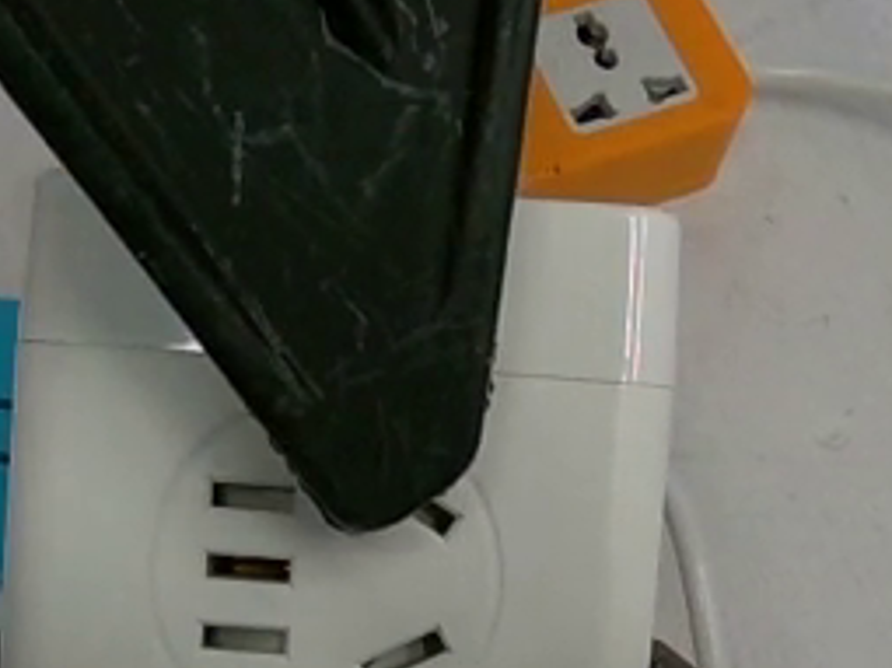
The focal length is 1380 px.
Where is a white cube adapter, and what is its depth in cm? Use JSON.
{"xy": [222, 662], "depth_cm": 11.8}
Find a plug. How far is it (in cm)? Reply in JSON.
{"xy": [641, 92], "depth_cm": 32.5}
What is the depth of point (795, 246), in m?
0.350
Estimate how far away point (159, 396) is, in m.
0.118
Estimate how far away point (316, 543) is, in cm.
11.8
